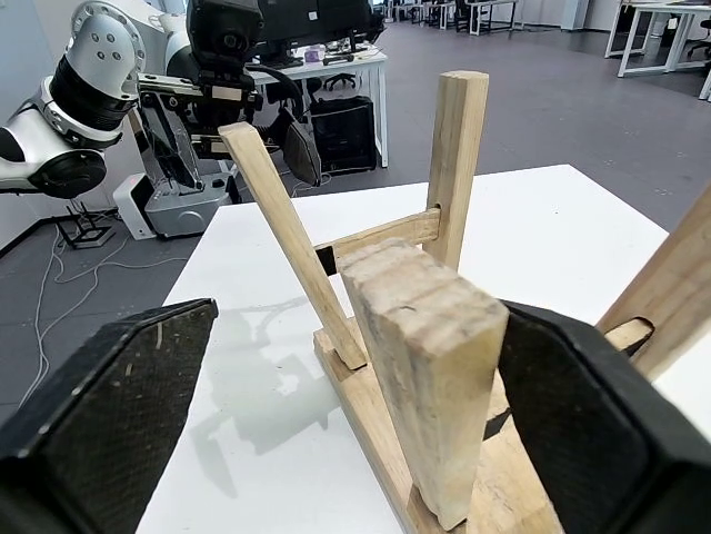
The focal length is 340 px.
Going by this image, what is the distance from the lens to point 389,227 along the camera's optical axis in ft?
0.750

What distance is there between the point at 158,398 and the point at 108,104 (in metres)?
0.354

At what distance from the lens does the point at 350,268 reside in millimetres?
111

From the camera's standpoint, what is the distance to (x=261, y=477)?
10.71 inches

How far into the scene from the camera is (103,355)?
6.1 cm

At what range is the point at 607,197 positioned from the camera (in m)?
0.527

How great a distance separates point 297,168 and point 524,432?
245 mm

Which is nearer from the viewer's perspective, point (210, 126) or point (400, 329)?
point (400, 329)

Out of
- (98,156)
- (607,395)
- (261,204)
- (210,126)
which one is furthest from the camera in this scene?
(98,156)

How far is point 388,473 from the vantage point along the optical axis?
0.764 feet

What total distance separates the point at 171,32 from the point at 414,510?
413 mm

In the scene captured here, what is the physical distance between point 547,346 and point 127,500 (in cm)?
8.6

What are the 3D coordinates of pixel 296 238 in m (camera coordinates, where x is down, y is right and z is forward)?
(-0.030, -0.034, 0.206)

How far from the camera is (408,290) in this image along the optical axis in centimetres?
9.2

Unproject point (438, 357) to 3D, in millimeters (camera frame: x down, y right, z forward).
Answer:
(16, 20, 76)

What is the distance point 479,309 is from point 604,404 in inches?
1.24

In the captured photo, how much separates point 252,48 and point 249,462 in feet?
1.036

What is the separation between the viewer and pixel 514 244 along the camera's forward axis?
0.469 metres

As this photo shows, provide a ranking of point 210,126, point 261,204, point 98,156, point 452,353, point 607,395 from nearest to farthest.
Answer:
point 607,395, point 452,353, point 261,204, point 210,126, point 98,156

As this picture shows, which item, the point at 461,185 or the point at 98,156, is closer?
the point at 461,185

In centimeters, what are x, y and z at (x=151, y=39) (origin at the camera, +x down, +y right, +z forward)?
(-20.9, -16.8, 28.2)

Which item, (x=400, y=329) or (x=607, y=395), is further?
(x=400, y=329)

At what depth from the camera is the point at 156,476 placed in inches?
2.85
